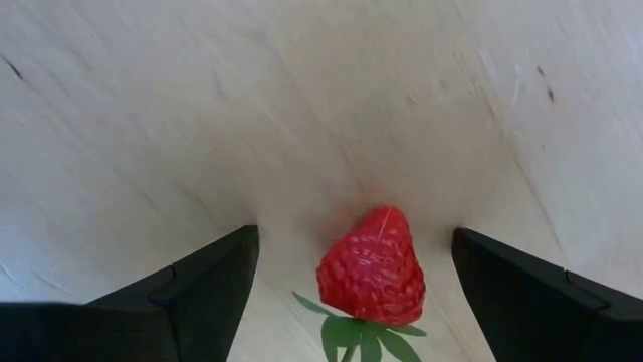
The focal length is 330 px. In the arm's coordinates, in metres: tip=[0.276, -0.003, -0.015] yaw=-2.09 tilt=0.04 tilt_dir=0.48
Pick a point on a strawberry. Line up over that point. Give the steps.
Strawberry: at (371, 266)
Spot straight below the gripper: (354, 241)
Offset right in the image ≈ 0.003 m
Offset up in the image ≈ 0.002 m
Image right, in the arm's axes = (cos(yaw), sin(yaw)) = (cos(-2.09), sin(-2.09)) = (-0.496, -0.868)
Image up, in the arm's axes = (-sin(yaw), cos(yaw)) = (0.868, -0.496)
Move = offset right · image right + offset up · image up = 0.003 · (-0.496, -0.868) + 0.002 · (0.868, -0.496) = (0.000, -0.004) m
Goal = tip + move = (0.276, -0.003) + (0.000, -0.004) = (0.276, -0.007) m
Distance to move = √(0.000² + (-0.004)²) = 0.004 m
Lined up before moving (within 0.02 m)? 0.004 < 0.02, so yes
